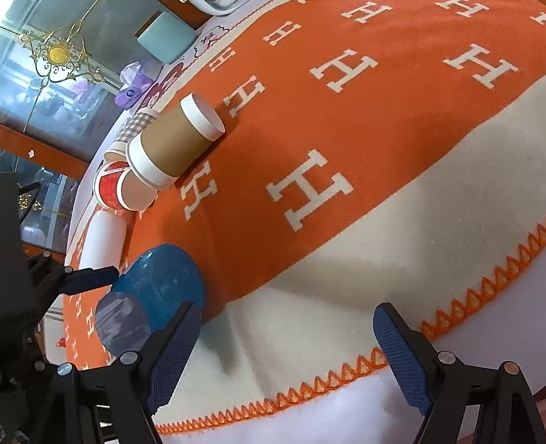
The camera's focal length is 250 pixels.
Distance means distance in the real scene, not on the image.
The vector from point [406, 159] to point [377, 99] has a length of 5.7 centimeters.
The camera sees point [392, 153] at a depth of 14.0 centimeters.
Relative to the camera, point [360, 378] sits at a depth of 11.0 centimeters.
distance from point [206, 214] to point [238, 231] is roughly 4.5 centimeters
